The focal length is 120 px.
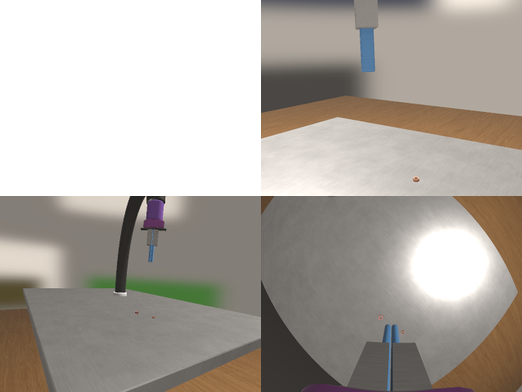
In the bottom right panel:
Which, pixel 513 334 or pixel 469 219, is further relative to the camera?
pixel 513 334

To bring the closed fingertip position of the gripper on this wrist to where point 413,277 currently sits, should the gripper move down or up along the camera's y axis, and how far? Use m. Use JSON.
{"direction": "up", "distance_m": 0.095}

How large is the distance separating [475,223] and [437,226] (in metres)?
0.160

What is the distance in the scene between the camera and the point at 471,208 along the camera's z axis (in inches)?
44.09

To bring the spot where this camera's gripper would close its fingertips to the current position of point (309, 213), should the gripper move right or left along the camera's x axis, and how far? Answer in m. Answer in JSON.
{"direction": "left", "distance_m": 0.312}

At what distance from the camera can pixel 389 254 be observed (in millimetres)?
338

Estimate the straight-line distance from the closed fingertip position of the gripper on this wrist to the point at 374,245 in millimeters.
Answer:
265

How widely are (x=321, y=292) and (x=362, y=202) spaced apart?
321mm

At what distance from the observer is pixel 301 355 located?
470mm

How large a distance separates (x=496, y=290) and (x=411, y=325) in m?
0.343

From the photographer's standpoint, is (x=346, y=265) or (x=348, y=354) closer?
(x=346, y=265)

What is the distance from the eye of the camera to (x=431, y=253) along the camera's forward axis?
0.335 m

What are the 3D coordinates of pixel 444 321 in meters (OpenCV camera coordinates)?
(0.164, 0.085, 0.353)

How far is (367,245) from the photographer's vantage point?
1.105 feet

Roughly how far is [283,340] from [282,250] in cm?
43.2

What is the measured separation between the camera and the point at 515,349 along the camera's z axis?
1.291 m

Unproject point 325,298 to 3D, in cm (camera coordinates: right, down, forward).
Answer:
(-20.7, 1.5, 35.4)

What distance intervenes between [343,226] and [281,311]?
0.412 metres

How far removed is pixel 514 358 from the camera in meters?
1.309

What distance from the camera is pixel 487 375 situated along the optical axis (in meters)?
1.339

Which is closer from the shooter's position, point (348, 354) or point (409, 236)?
point (409, 236)

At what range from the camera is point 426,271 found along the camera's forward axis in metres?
0.340

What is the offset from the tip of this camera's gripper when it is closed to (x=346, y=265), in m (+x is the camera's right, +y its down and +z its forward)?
(-0.132, -0.132, 0.187)

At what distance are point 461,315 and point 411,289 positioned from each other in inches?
7.31

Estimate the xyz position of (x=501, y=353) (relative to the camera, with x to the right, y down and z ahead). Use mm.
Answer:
(1794, 975, 1297)
